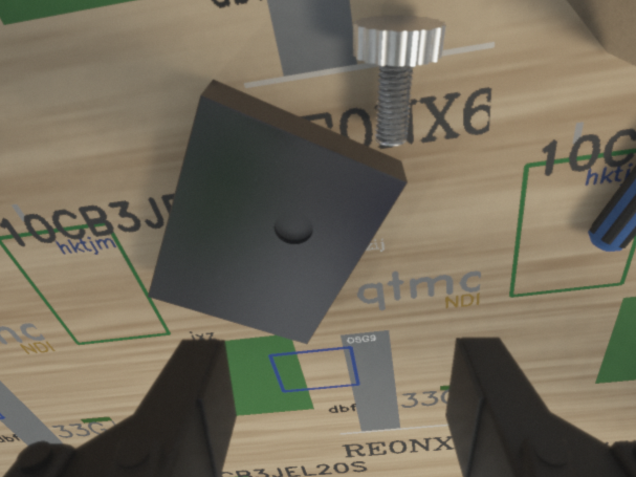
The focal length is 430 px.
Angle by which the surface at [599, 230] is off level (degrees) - 68°
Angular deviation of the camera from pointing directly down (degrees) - 36°
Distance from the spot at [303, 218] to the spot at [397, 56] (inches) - 2.9 inches
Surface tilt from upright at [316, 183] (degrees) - 90°
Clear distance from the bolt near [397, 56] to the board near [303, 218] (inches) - 0.3 inches
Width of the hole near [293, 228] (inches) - 0.6 inches
